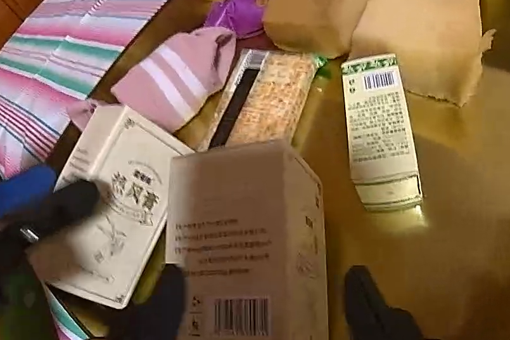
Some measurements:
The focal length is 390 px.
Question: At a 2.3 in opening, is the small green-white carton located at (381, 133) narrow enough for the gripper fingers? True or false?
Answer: True

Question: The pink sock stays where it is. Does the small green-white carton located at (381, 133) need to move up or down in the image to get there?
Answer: Up

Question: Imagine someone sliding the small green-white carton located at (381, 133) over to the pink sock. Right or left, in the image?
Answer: Left

